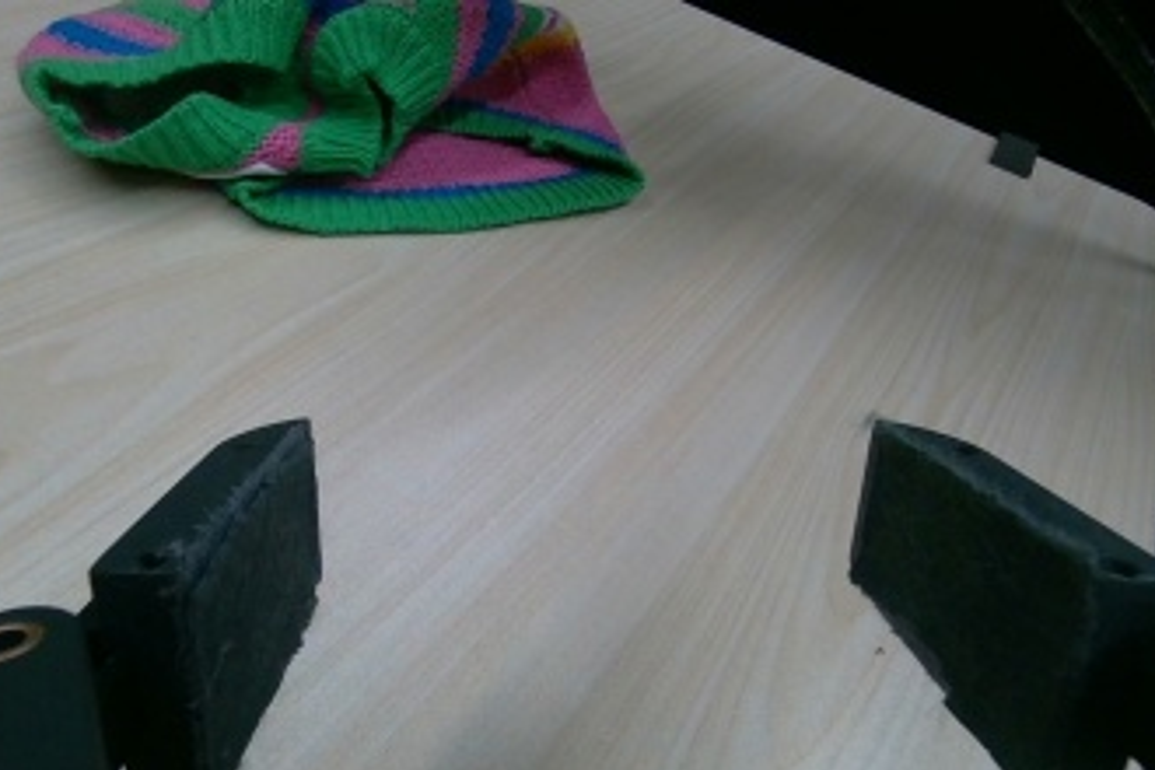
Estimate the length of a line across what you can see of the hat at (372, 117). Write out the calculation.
Actual size ≈ 20.0 cm
Edge pixels: (47, 117), (603, 117)
Size in the image = 603 - 47 = 556 px
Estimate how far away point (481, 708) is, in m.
0.150
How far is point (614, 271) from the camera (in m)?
0.258
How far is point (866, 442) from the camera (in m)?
0.223
